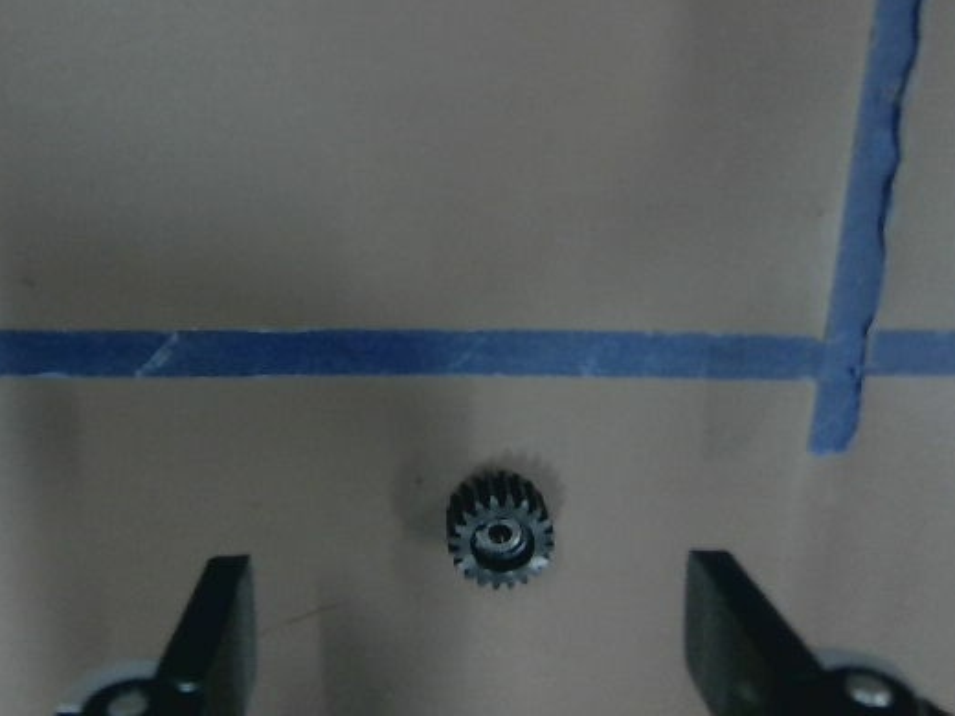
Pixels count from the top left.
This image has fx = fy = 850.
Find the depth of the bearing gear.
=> 0.174 m.
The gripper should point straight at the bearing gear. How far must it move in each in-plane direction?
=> Right: 0.008 m and up: 0.007 m.
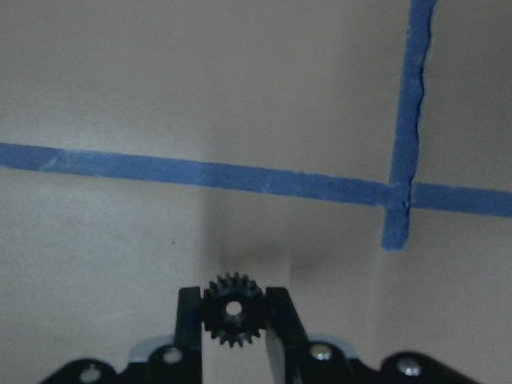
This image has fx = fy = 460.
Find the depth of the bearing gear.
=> 0.161 m.
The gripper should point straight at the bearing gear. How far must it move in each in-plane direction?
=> Right: 0.000 m and up: 0.004 m.
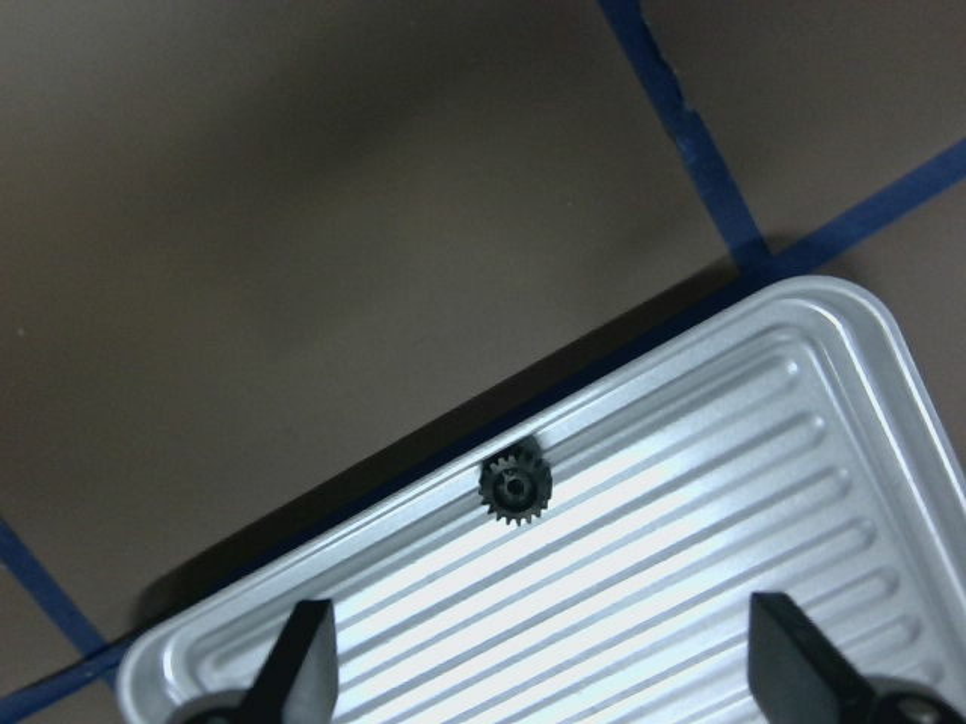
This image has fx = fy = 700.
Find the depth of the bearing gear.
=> 0.210 m.
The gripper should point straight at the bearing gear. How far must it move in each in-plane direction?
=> Left: 0.003 m and up: 0.016 m.
